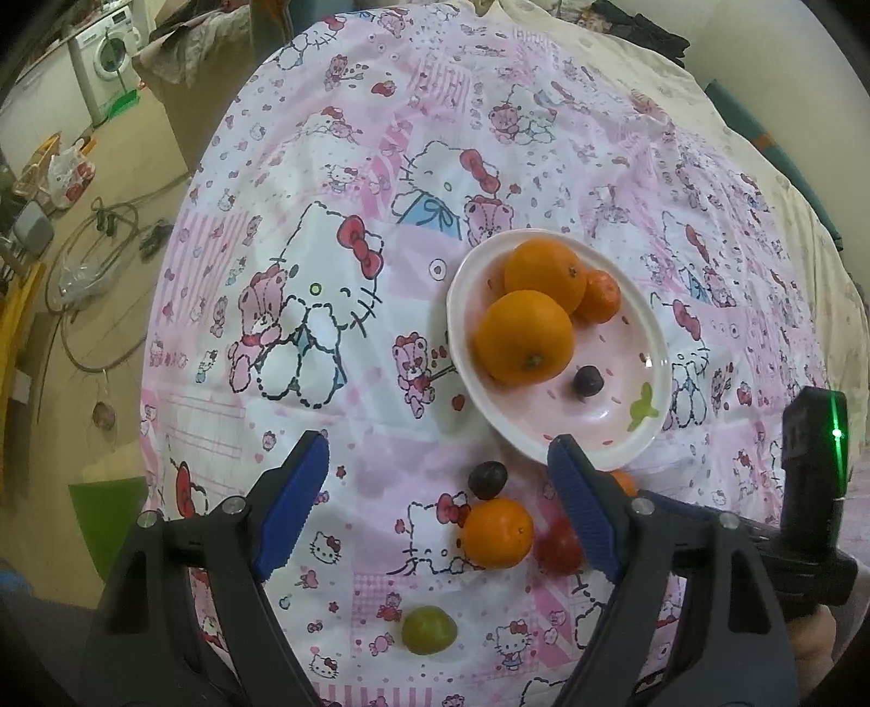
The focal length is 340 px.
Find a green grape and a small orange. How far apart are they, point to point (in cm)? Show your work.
Green grape: pixel (430, 632), depth ≈ 13.4 cm
Small orange: pixel (523, 337), depth ≈ 18.5 cm
Offset in the image plane ≈ 16.9 cm
Depth offset = 18.5 − 13.4 = 5.1 cm
Straight-line distance = √(offset in the image plane² + depth offset²) = √(16.9² + 5.1²) = 17.7 cm
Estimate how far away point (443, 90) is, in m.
0.329
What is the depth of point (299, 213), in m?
0.210
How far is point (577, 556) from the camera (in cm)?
17.0
